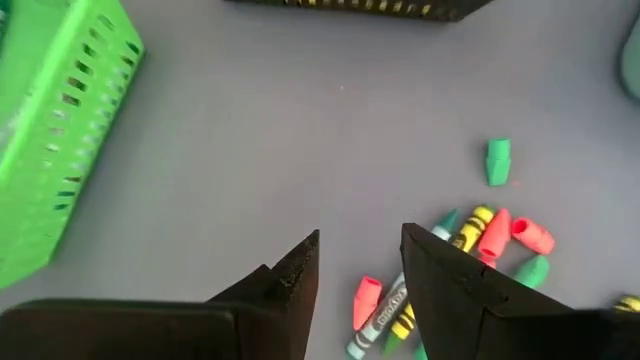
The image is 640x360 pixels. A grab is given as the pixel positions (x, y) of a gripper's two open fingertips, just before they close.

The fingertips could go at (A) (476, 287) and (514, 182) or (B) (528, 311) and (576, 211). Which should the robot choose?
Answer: A

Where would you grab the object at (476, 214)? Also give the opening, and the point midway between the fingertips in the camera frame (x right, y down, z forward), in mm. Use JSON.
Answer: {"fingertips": [[473, 276], [514, 192]], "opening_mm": 49, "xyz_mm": [90, 27, 169]}

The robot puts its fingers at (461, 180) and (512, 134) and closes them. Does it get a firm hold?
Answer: Yes

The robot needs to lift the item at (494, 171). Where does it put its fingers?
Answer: [[464, 169], [521, 159]]

